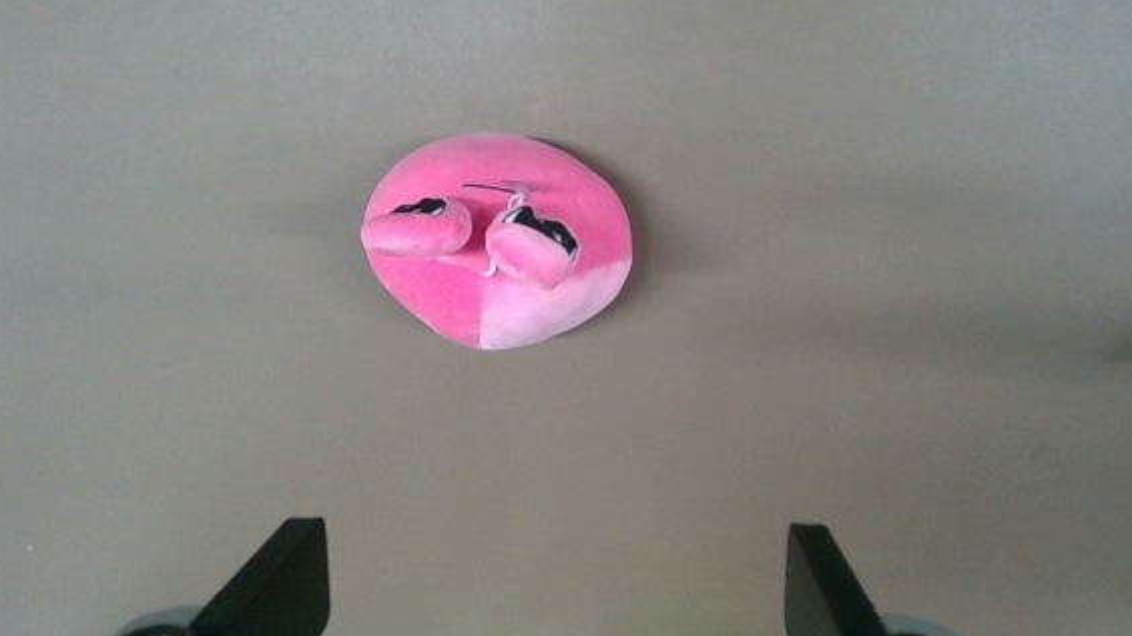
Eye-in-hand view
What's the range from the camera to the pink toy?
Depth: 43.2 cm.
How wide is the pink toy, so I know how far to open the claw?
16.5 cm
